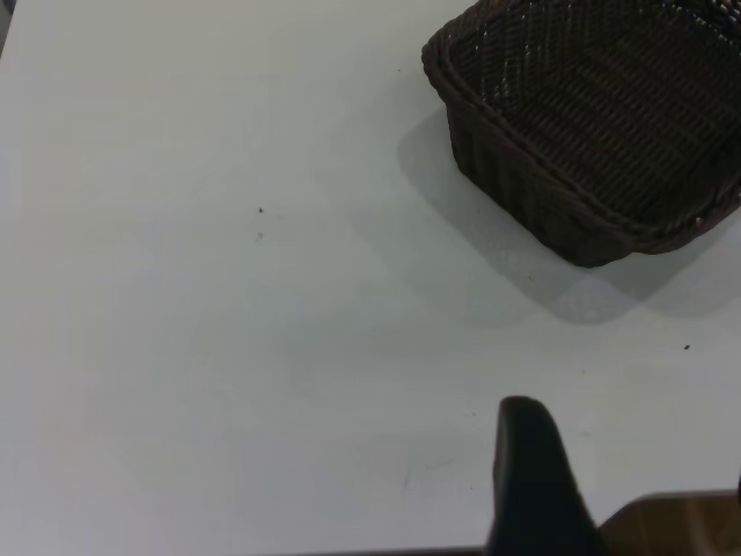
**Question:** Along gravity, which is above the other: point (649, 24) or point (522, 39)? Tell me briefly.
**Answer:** It's point (522, 39).

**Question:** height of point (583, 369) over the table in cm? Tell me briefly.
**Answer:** It's 0.0 centimeters up.

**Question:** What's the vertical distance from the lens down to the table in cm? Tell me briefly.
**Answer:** It's 42.0 centimeters up.

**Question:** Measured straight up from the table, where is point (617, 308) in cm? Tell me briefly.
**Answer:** Its height is 0.0 centimeters.

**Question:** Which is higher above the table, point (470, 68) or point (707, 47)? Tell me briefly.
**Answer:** Point (470, 68) is higher.

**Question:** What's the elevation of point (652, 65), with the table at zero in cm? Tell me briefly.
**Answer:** Its height is 2.0 centimeters.

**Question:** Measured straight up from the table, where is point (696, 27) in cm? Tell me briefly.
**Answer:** It's 1.9 centimeters up.

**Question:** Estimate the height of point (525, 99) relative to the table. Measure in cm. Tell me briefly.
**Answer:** Its height is 2.1 centimeters.

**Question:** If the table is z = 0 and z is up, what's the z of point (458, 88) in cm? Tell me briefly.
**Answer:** It's 10.6 centimeters up.

